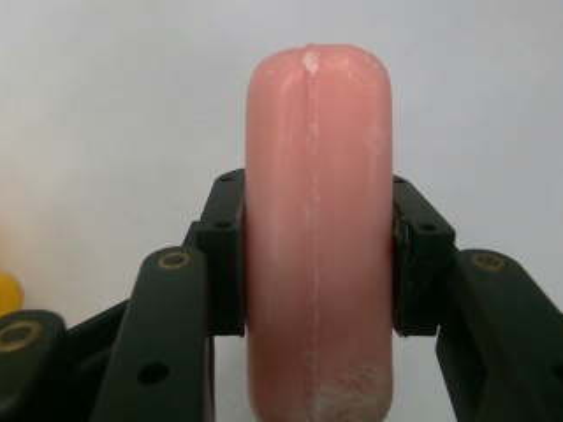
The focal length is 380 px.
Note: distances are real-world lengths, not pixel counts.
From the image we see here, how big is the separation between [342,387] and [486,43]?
215mm

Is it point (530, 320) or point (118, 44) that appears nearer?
point (530, 320)

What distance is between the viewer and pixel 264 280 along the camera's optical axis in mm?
82

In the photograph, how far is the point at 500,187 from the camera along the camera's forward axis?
0.204 m

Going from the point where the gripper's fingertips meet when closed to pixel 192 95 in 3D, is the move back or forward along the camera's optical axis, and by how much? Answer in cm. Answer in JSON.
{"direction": "forward", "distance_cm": 9.1}

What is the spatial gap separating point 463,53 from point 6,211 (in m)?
0.252

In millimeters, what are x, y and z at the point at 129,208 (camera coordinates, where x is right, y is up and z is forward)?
(-75, 1, 188)

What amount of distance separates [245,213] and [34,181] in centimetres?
15.0

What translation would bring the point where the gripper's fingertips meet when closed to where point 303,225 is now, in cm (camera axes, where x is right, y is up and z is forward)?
(-0.1, -0.8, -2.9)

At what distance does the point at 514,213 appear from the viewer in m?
0.203

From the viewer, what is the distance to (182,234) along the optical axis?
0.188 meters

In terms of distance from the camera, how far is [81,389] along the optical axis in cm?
6.3

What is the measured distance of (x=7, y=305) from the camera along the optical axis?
0.171 meters

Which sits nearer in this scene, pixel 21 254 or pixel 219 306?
pixel 219 306

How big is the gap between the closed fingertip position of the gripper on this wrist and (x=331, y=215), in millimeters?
30

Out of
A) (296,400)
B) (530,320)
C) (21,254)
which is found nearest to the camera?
(530,320)

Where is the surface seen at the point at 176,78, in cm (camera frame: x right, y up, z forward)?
(-5.4, 6.9, 19.9)

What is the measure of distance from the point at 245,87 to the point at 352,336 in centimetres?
15.6

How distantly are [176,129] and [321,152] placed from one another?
13.6 cm

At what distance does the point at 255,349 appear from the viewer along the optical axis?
3.33 inches

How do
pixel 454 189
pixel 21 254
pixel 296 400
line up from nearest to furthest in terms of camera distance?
pixel 296 400
pixel 21 254
pixel 454 189

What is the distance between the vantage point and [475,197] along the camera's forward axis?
20.2 centimetres

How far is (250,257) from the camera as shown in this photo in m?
0.085

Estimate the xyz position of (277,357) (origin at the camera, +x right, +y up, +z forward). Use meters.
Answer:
(-0.001, -0.032, 0.082)

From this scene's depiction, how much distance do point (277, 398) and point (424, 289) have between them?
40 millimetres

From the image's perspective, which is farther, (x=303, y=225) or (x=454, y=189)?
(x=454, y=189)

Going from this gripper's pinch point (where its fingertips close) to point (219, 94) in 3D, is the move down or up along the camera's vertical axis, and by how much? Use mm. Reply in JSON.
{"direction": "up", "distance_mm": 56}
